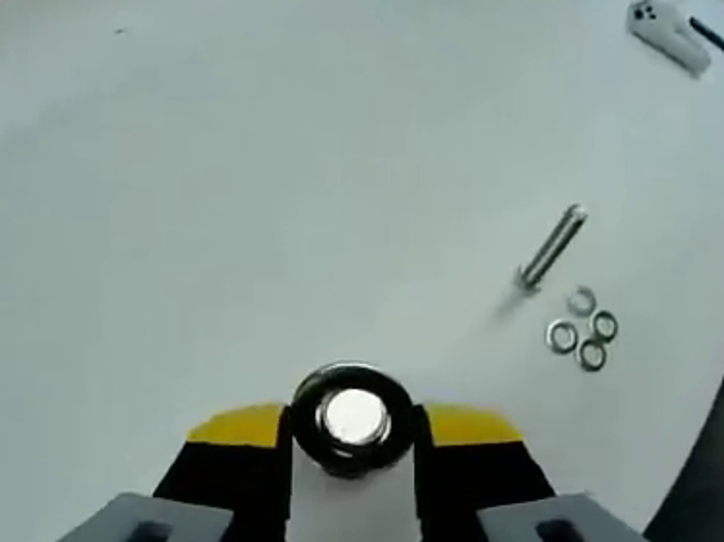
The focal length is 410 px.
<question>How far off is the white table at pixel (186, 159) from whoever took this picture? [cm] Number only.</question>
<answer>24.1</answer>
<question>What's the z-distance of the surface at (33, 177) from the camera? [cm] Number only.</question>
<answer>22.8</answer>
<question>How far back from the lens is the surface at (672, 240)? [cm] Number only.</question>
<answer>23.2</answer>
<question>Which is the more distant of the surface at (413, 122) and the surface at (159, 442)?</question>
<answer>surface at (413, 122)</answer>
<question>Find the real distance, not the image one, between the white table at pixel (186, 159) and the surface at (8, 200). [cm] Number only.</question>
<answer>15.3</answer>
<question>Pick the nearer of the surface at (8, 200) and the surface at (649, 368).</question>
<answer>surface at (649, 368)</answer>
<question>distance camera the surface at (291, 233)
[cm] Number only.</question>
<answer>21.8</answer>
